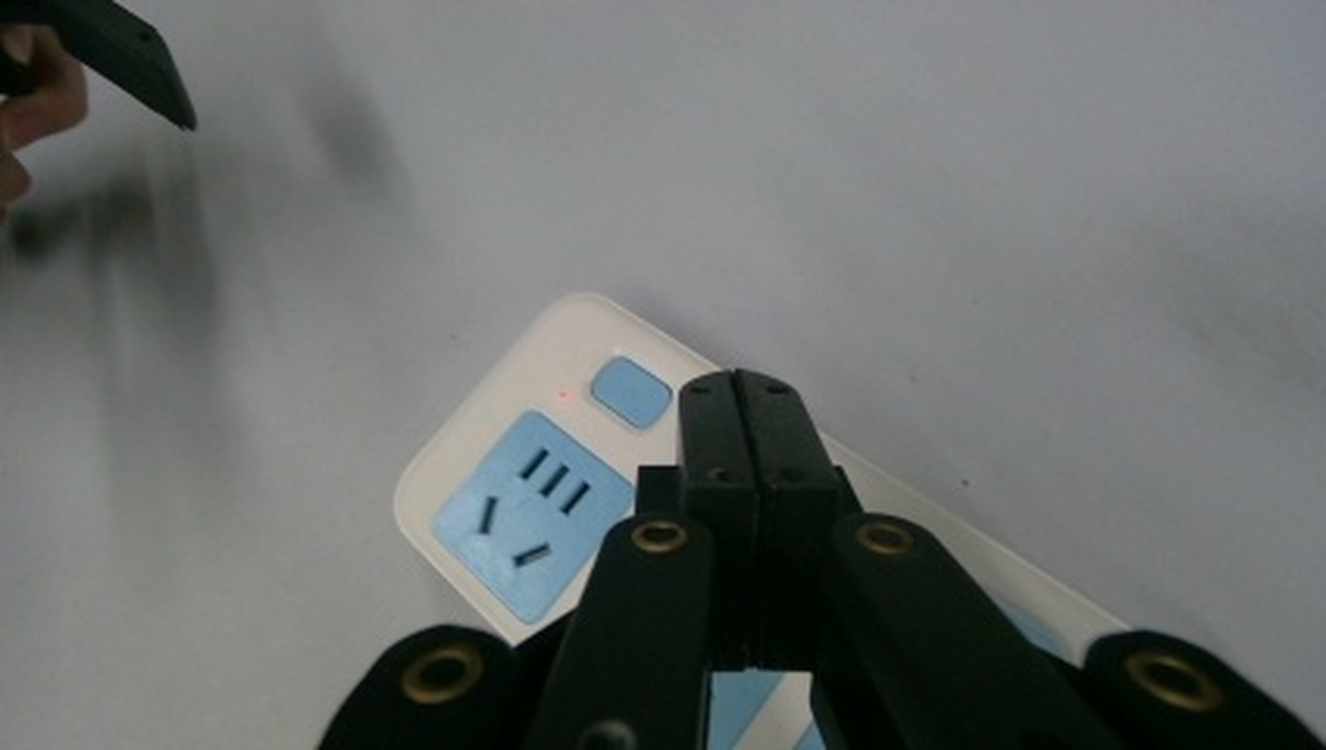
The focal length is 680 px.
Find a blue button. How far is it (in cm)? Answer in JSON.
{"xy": [627, 389], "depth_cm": 15.0}
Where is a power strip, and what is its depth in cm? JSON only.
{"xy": [517, 482], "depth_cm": 14.6}
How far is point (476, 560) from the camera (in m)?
0.140
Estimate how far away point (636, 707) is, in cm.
4.9
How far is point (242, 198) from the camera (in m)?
0.254
